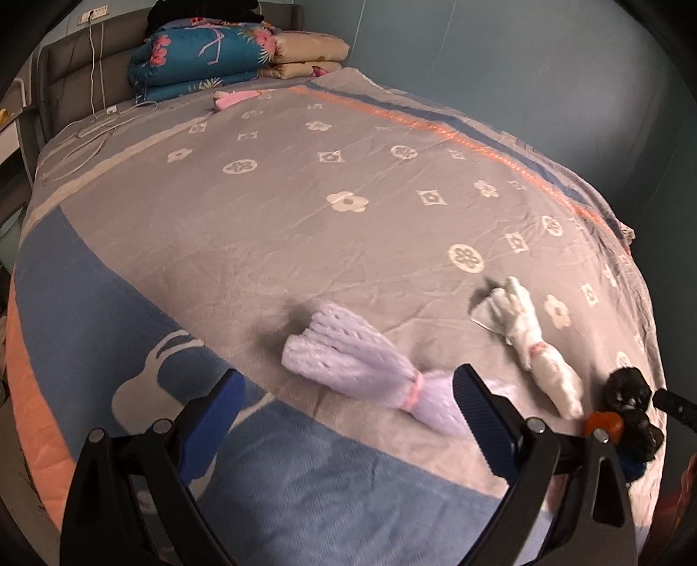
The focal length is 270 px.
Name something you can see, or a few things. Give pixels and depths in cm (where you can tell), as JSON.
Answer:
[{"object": "white cable", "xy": [92, 131]}, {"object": "black bag", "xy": [631, 409]}, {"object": "grey patterned cover", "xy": [304, 217], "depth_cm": 27.1}, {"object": "lilac bag", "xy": [370, 370], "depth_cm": 14.1}, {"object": "white bag", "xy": [536, 348], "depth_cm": 18.5}]

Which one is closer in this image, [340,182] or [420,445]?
[420,445]

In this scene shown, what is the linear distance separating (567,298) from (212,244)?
0.422 meters

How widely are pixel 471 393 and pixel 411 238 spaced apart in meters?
0.212

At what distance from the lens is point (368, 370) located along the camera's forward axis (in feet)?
0.462

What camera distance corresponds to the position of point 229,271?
20.9 centimetres

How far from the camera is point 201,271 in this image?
0.201m

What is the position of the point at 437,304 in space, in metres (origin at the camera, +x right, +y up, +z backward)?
(0.078, -0.007, -0.228)

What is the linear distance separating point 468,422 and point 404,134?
535 mm

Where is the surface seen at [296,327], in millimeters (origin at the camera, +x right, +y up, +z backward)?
(-38, -23, -189)

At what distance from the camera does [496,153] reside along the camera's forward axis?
0.509 metres

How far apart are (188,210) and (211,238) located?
0.217ft

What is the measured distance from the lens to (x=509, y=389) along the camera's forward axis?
0.153 meters

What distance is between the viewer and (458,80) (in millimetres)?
1069

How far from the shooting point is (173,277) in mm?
191

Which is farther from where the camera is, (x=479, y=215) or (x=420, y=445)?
(x=479, y=215)

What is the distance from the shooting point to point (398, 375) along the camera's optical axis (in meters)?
0.145

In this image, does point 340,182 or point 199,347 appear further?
point 340,182
